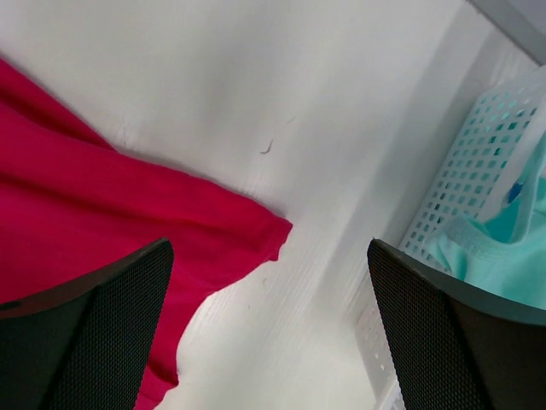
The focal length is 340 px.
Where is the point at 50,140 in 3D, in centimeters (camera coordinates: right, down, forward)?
(-15.8, -4.5, 23.4)

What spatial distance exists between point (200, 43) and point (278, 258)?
0.615ft

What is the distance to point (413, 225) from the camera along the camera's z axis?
0.32m

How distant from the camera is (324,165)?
0.967ft

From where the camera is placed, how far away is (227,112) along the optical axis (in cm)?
26.4

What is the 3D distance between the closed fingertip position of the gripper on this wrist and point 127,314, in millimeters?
65

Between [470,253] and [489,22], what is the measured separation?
0.25 meters

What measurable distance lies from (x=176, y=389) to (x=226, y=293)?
106mm

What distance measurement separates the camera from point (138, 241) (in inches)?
10.36

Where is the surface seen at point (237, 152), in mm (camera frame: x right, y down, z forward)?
(-30, -43, 273)

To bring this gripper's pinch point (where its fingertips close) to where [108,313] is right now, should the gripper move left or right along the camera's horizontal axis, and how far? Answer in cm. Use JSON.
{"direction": "left", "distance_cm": 4.4}

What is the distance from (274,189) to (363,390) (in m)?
0.26

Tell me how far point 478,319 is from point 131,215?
0.24 m

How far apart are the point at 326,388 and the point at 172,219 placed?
24.6cm

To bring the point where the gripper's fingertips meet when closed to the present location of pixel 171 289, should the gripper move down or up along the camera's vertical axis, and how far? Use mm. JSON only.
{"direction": "down", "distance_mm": 53}

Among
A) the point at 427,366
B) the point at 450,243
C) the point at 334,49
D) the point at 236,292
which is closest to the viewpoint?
the point at 427,366

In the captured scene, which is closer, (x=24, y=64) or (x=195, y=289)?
(x=24, y=64)

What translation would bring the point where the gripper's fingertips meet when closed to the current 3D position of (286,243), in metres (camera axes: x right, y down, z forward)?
(0.014, 0.017, 0.154)

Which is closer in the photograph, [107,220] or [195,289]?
[107,220]

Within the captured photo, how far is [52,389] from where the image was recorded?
0.07m

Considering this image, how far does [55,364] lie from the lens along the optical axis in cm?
7.1

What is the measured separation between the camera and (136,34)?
0.775 feet

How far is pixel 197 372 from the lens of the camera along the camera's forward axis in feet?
1.02

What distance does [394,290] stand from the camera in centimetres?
11.7

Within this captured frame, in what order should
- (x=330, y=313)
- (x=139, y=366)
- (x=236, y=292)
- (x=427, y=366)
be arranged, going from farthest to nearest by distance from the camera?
1. (x=330, y=313)
2. (x=236, y=292)
3. (x=139, y=366)
4. (x=427, y=366)

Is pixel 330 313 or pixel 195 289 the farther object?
pixel 330 313

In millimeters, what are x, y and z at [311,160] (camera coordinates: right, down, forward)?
(33, -39, 291)
